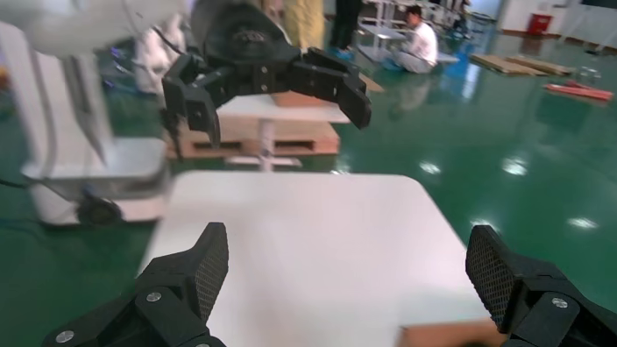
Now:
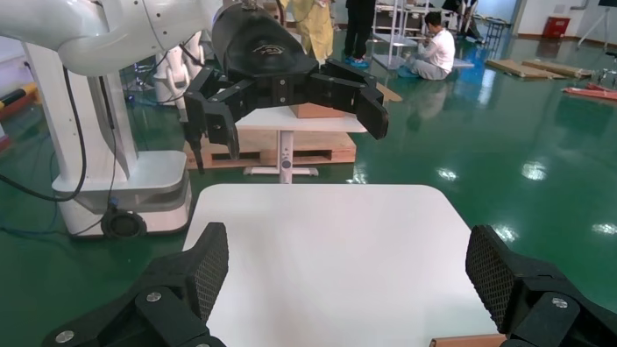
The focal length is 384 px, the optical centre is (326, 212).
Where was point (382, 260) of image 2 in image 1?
[357, 249]
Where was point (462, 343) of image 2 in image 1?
[431, 331]
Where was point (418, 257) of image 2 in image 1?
[393, 246]
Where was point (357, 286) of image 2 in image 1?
[331, 274]
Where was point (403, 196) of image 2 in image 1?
[381, 187]
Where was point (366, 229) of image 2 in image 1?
[343, 218]
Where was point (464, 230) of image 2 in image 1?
[439, 220]
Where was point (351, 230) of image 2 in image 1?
[327, 219]
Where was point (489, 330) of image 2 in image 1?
[459, 319]
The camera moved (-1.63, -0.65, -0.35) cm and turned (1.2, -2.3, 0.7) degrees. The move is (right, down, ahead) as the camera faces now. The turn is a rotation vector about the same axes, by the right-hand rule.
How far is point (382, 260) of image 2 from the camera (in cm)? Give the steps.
Same point in image 1: (357, 249)
Lens distortion: small
Without the rotation = (357, 249) rotated by (-1.2, 2.3, -0.7) degrees = (373, 257)
Shift in x = 373 - 382 = -9 px, too small to triangulate
Depth by eye ≈ 71.4 cm
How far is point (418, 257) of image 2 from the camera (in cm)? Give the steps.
Same point in image 1: (393, 246)
Lens distortion: small
Without the rotation = (393, 246) rotated by (-1.2, 2.3, -0.7) degrees = (410, 253)
Shift in x = 410 - 418 = -8 px, too small to triangulate
Depth by eye ≈ 72.0 cm
